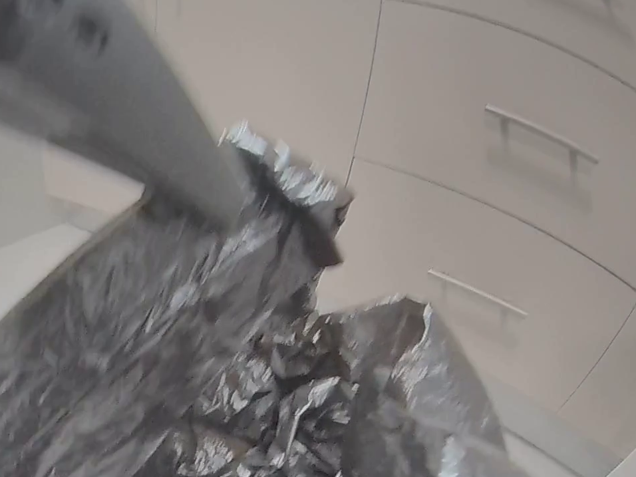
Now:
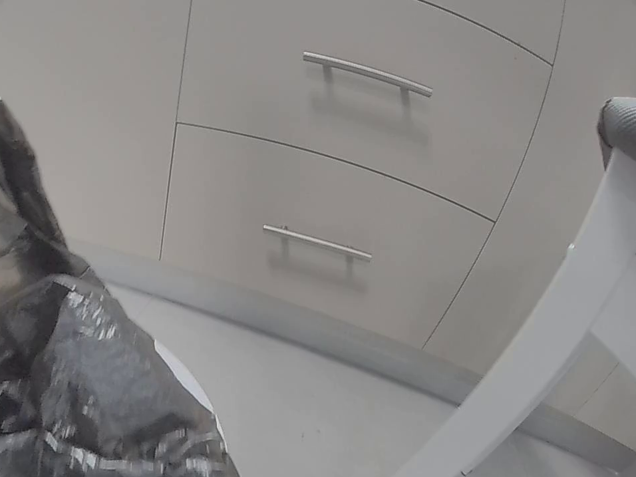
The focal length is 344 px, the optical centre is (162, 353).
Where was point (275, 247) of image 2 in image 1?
[434, 292]
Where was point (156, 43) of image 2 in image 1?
[339, 77]
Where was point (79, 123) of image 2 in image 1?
hidden
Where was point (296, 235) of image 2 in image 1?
[459, 283]
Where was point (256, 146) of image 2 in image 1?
[430, 191]
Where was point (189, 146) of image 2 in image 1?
[365, 181]
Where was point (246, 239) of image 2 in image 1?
[408, 279]
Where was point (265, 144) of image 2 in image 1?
[439, 189]
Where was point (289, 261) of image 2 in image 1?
[447, 307]
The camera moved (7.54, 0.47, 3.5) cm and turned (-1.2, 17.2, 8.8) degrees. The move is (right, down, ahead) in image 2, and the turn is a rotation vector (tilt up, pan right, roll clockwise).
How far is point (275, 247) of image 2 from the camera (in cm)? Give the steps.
In image 1: (434, 292)
Lens distortion: too large to triangulate
Depth ≈ 48.3 cm
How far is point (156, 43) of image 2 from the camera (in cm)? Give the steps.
In image 1: (339, 77)
Lens distortion: too large to triangulate
Depth ≈ 36.0 cm
